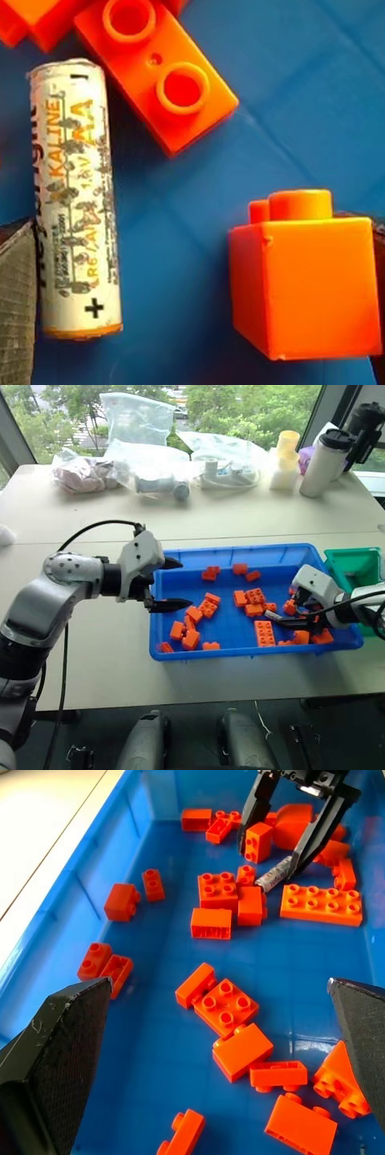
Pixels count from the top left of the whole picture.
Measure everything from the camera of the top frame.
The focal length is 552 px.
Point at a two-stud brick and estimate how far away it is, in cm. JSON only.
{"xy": [157, 75], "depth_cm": 9.7}
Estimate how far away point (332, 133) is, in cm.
10.9
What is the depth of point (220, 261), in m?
0.106
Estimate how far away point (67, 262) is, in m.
0.094
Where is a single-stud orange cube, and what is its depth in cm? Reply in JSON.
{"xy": [308, 287], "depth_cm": 7.9}
